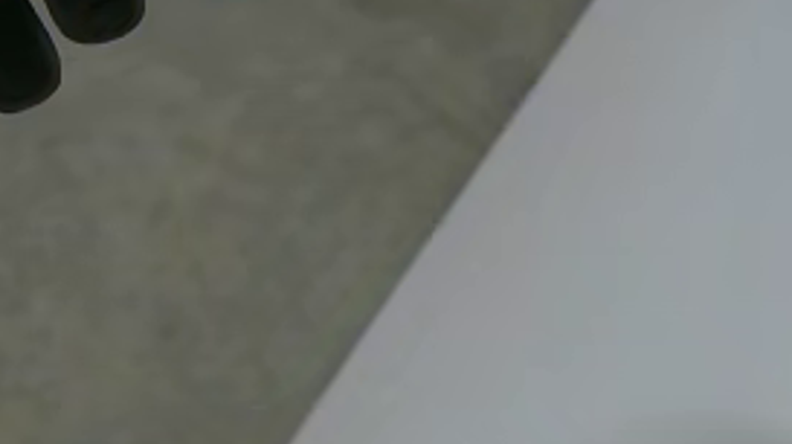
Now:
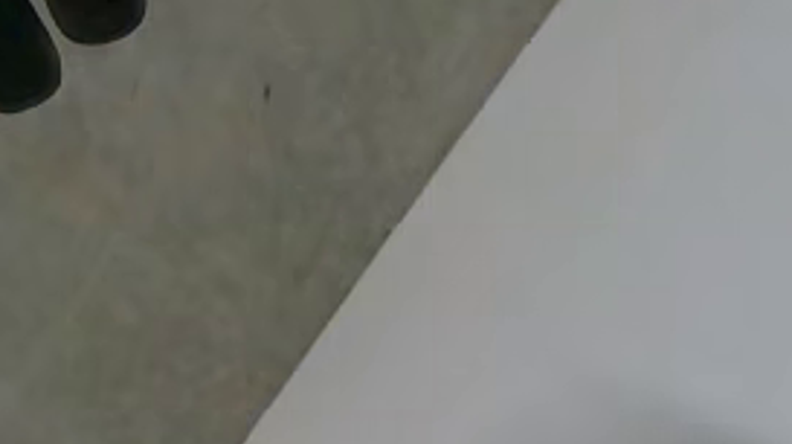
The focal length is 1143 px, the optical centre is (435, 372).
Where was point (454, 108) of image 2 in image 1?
[337, 328]
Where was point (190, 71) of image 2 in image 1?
[92, 313]
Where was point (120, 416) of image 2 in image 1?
out of view
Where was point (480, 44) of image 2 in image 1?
[358, 271]
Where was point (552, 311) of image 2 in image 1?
out of view
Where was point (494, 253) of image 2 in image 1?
out of view
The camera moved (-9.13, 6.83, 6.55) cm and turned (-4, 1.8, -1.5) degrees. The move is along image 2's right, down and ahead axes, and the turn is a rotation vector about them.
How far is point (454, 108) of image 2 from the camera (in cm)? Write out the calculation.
Match in image 1: (337, 328)
Lens distortion: small
With the camera's turn undone = (337, 328) rotated by (4, -1.8, 1.5) degrees = (302, 244)
Disparity in x = 302 - 454 = -152 px
Pixels from centre = 302 - 435 = -133 px
Depth = (focal length * move right - pixels from centre * move ahead) / disparity = (1143 * (-9.13) - (-133) * 6.55) / (-152) = (-10435.59 - (-871.15)) / (-152) = -9564.44 / (-152) = 62.9 cm
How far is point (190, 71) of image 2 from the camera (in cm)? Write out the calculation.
Match in image 1: (92, 313)
Lens distortion: small
With the camera's turn undone = (92, 313) rotated by (4, -1.8, 1.5) degrees = (53, 222)
Disparity in y = 222 - 71 = 151 px
Pixels from centre = 222 - 372 = -150 px
Depth = (focal length * move down - pixels from centre * move ahead) / disparity = (1143 * 6.83 - (-150) * 6.55) / 151 = (7806.69 - (-982.5)) / 151 = 8789.19 / 151 = 58.2 cm
